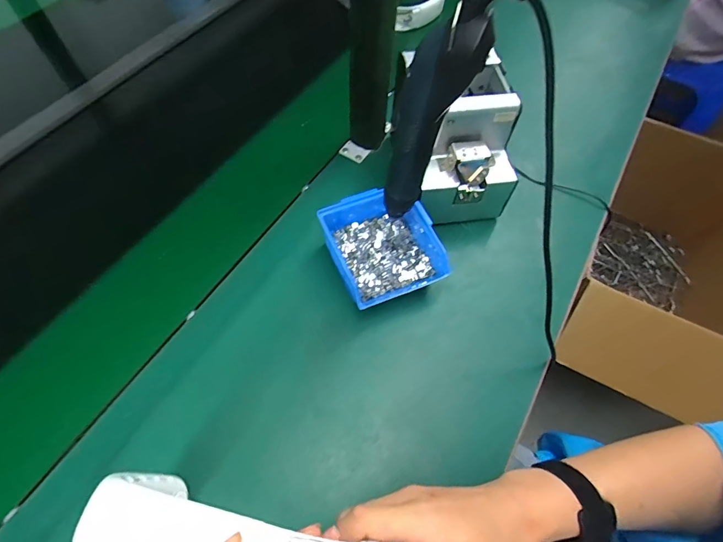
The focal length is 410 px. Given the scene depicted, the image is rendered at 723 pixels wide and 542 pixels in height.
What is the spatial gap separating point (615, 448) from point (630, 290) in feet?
4.38

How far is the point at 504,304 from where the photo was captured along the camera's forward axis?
1.673 ft

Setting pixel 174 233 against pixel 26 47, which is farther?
pixel 26 47

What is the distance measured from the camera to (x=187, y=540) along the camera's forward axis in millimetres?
222

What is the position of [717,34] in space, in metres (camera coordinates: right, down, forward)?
(1.242, -0.825, 1.420)

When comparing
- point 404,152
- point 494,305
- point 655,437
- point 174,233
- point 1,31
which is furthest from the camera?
point 1,31

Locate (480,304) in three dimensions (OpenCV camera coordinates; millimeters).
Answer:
(149, 42, 508)

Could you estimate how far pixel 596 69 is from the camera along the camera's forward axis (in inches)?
38.39

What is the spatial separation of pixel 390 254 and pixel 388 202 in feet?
0.47

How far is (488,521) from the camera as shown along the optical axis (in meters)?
0.30

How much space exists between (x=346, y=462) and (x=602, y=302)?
0.84 m

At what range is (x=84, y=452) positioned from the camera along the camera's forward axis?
39.5 cm

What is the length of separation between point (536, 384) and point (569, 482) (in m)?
0.13

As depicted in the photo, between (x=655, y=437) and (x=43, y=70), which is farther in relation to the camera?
(x=43, y=70)

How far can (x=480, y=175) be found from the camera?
0.51 meters

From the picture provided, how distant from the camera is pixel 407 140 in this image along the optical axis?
1.024 ft

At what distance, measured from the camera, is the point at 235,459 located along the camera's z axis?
447 millimetres

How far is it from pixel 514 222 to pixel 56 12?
1.18 metres

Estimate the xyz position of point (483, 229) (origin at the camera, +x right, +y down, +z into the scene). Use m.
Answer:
(0.175, -0.060, 0.587)

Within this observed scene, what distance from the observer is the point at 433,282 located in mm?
503

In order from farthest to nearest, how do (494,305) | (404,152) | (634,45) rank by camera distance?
(634,45)
(494,305)
(404,152)

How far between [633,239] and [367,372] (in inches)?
60.19
